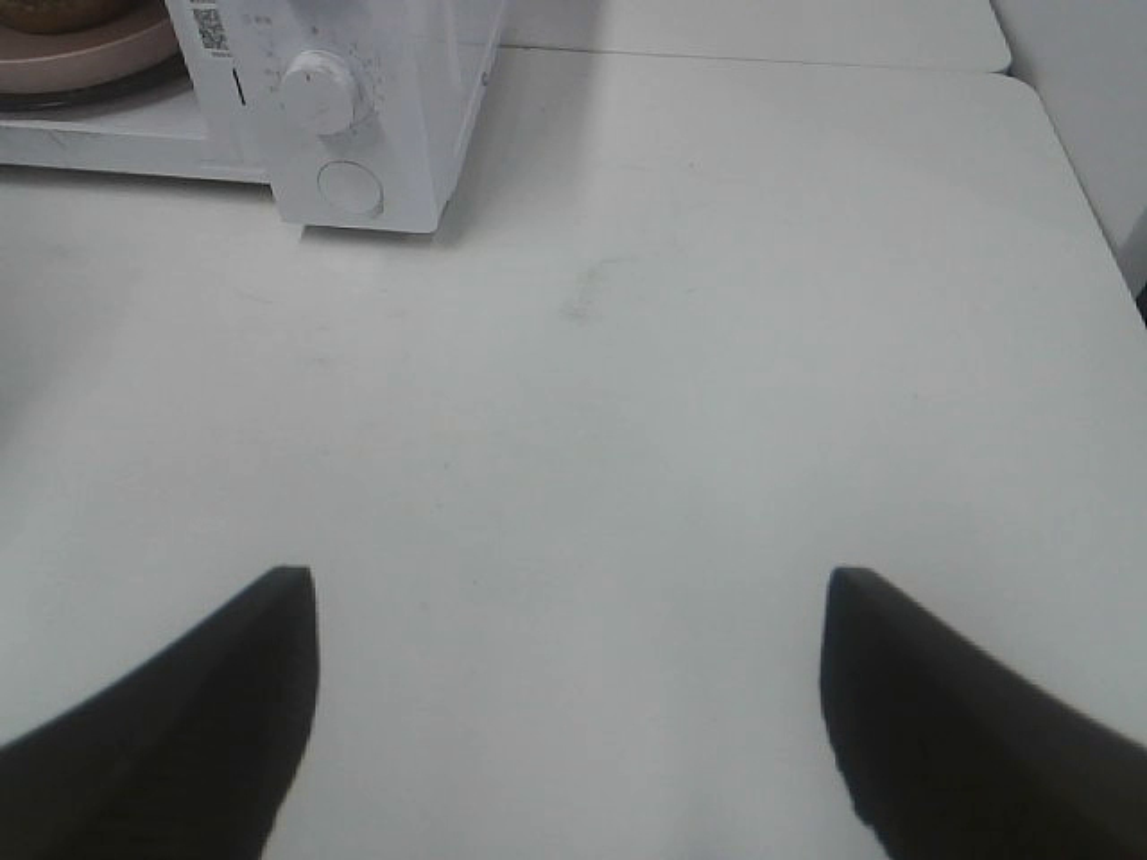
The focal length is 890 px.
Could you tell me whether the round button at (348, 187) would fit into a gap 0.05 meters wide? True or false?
True
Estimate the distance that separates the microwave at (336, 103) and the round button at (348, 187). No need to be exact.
0.06 meters
